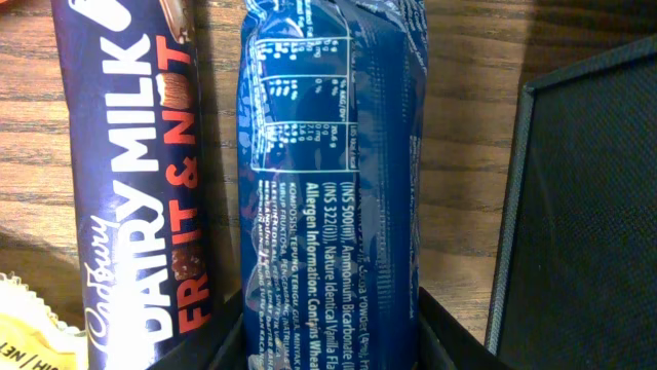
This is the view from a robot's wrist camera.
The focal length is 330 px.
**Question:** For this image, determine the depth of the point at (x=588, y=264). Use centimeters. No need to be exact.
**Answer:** 8 centimeters

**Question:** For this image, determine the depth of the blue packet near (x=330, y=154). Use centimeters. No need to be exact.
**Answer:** 6 centimeters

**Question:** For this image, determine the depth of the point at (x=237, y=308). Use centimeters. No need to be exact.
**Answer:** 8 centimeters

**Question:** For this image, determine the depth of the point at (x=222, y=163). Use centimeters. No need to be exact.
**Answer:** 10 centimeters

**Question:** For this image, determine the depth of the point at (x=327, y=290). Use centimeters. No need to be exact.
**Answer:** 6 centimeters

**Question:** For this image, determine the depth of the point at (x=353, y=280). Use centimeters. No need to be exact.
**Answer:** 6 centimeters

